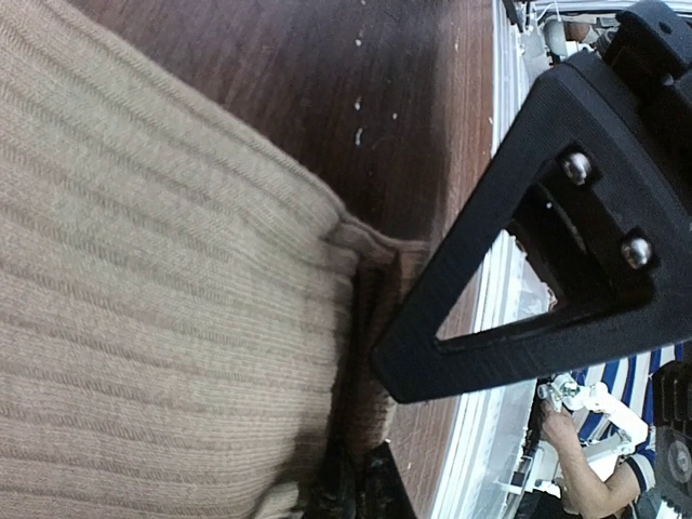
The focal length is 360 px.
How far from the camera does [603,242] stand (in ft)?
0.216

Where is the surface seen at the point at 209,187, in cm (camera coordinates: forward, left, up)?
(5.8, 2.5, 1.4)

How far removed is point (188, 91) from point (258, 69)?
18 mm

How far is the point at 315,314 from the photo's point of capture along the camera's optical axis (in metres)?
0.082

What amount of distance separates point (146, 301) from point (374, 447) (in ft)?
0.211

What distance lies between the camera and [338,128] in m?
0.088

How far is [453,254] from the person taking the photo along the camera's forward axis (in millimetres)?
74

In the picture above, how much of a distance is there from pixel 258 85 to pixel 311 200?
2.8 cm

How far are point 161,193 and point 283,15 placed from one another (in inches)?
1.98

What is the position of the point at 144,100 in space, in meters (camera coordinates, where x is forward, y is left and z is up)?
(0.046, 0.033, 0.026)

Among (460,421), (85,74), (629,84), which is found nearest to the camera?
(85,74)

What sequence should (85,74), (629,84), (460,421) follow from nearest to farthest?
1. (85,74)
2. (629,84)
3. (460,421)

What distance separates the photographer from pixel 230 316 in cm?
6.3

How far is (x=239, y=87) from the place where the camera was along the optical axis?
6.2 centimetres

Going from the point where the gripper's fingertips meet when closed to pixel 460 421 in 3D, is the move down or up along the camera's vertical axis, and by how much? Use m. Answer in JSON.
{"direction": "down", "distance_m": 0.039}

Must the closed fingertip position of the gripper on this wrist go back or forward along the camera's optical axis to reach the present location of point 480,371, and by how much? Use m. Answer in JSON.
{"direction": "back", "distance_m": 0.020}

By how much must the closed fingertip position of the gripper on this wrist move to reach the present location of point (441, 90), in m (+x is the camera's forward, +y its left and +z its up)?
(0.049, -0.036, 0.131)

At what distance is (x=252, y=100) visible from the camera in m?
0.065

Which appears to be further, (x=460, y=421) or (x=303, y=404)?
(x=460, y=421)

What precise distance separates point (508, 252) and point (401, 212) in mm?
176

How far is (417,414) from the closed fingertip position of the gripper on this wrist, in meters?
0.062

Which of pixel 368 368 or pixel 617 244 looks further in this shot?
pixel 368 368

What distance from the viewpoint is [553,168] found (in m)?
0.069

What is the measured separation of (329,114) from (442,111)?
3.16 inches

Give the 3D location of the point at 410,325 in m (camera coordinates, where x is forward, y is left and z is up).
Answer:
(0.078, -0.012, -0.012)

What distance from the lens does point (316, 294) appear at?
0.269ft

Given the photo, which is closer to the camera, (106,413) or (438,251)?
(106,413)
